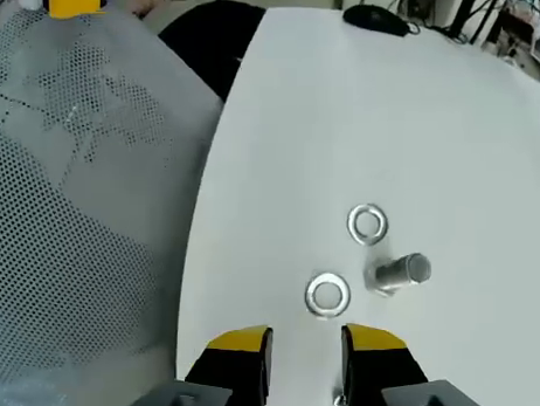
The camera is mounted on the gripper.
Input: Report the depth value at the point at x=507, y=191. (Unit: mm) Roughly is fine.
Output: ~190 mm.
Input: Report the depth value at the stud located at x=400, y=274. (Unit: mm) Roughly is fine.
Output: ~127 mm.
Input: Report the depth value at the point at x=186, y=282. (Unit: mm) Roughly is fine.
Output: ~200 mm.
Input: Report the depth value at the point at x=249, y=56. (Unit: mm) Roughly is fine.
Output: ~300 mm.
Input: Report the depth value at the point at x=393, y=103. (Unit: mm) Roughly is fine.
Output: ~245 mm.
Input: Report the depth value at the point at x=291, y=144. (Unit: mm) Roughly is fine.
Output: ~236 mm.
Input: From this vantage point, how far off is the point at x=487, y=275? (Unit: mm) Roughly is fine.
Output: ~164 mm.
